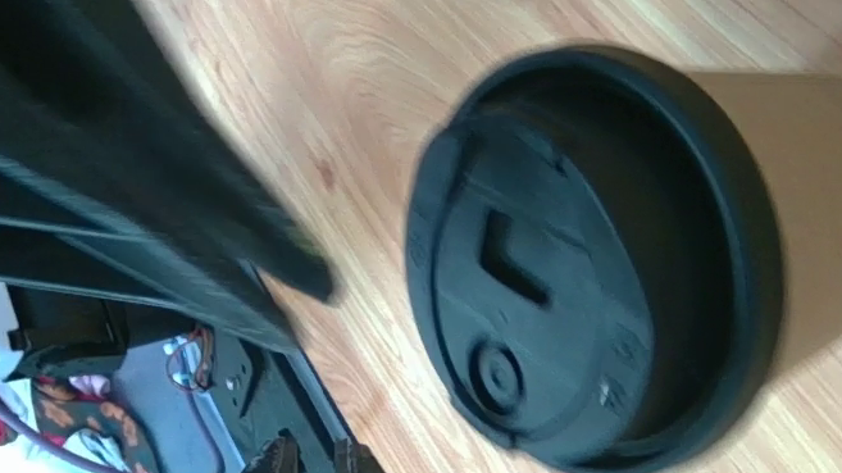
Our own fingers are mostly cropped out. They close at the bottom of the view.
the cup located at (x=834, y=187) distance along gripper axis: 37mm
the cup located at (x=834, y=187) left/right of gripper: right
